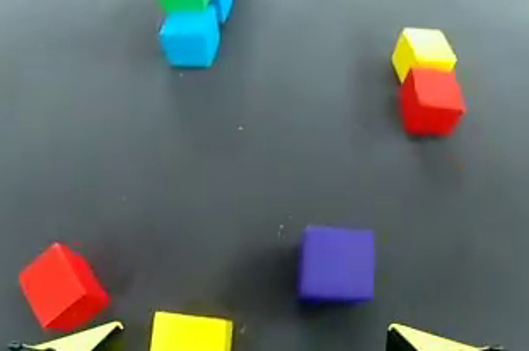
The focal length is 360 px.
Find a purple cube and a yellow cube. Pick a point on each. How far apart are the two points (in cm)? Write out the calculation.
Purple cube: at (337, 254), depth ~ 15.1 cm
Yellow cube: at (190, 345), depth ~ 13.7 cm
Offset in the image plane ~ 7.1 cm
Depth offset = 15.1 - 13.7 = 1.4 cm
Distance = sqrt(offset in the image plane**2 + depth offset**2) = sqrt(7.1**2 + 1.4**2) = 7.2 cm
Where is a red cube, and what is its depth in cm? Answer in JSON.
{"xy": [432, 101], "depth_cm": 18.1}
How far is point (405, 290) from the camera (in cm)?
17.1
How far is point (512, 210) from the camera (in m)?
0.186
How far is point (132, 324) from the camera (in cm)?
16.8
